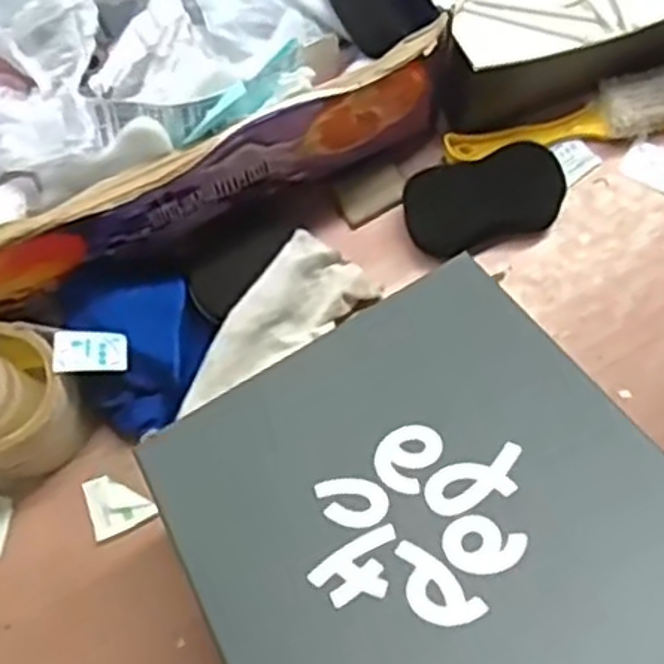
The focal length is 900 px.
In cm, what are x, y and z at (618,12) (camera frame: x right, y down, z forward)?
(24.5, -27.3, 74.0)

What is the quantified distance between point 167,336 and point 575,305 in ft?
1.000

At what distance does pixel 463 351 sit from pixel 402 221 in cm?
19.3

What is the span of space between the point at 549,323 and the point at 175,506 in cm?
32.2

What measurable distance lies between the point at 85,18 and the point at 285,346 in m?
0.255

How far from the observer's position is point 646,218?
0.696 metres

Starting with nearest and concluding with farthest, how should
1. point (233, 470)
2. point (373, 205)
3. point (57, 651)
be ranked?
point (233, 470) < point (57, 651) < point (373, 205)

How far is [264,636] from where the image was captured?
448mm

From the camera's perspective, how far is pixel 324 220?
2.325 feet

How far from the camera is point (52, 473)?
657mm

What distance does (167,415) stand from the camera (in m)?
0.642

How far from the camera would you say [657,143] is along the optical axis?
0.715 meters

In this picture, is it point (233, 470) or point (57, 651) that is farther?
point (57, 651)

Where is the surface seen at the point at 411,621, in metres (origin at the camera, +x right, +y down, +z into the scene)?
(0.039, 0.139, 0.433)

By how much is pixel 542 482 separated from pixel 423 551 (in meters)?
0.071

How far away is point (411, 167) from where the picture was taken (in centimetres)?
71.1

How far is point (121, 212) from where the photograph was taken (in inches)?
23.47

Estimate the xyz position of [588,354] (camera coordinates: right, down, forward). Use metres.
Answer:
(0.195, 0.017, 0.667)

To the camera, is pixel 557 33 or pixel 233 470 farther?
pixel 557 33

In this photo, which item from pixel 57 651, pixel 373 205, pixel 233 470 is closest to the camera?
pixel 233 470

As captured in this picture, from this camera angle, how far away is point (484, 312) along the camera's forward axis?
1.760ft

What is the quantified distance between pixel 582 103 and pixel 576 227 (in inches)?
4.12

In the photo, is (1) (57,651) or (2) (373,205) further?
(2) (373,205)
